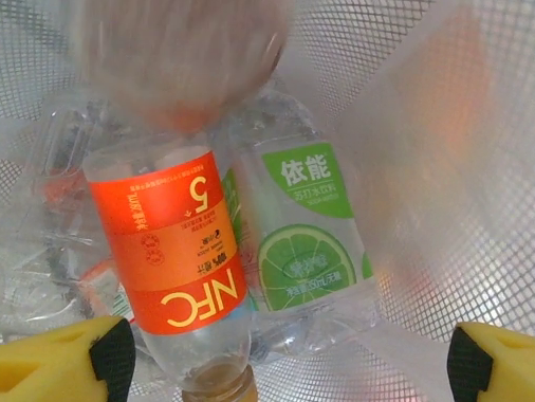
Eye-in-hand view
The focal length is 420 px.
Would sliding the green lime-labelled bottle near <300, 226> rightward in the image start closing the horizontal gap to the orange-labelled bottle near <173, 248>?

No

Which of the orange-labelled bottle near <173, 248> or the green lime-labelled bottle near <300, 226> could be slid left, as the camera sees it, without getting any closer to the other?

The orange-labelled bottle

